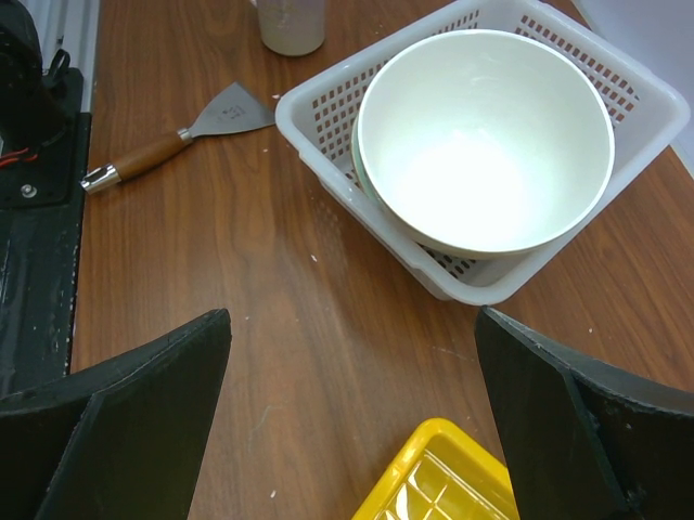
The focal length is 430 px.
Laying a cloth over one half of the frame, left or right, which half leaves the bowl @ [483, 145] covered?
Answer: right
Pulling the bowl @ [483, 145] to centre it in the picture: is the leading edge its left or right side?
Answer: left
